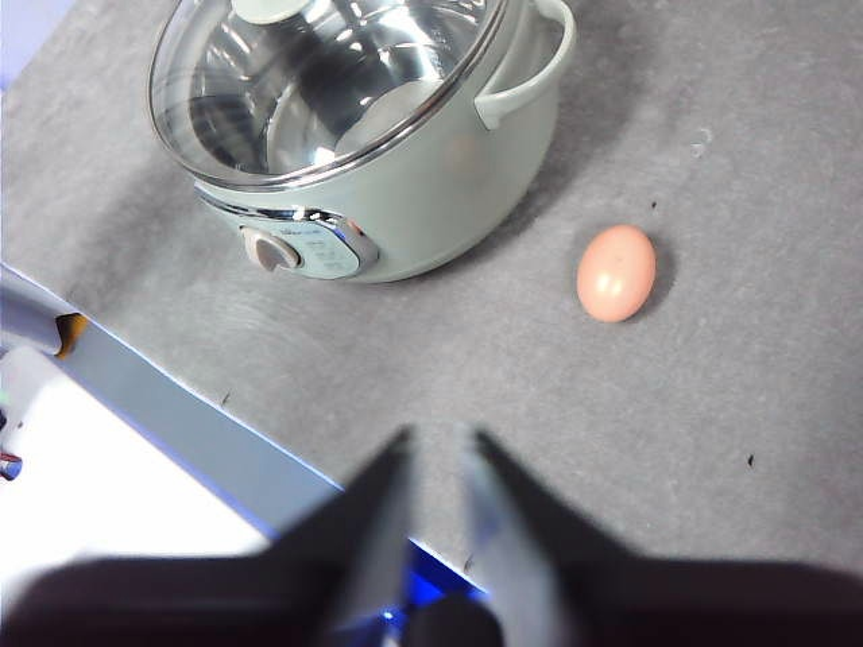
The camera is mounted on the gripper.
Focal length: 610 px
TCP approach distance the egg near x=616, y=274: 0.216 metres
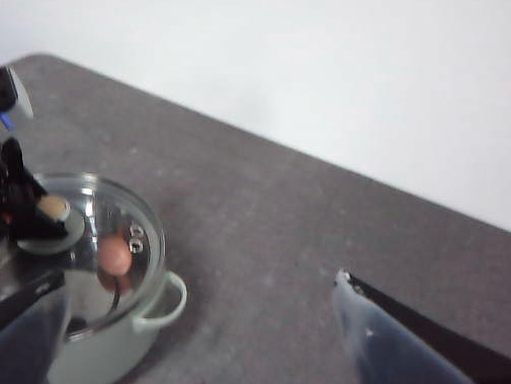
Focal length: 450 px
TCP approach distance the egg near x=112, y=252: 0.379 metres
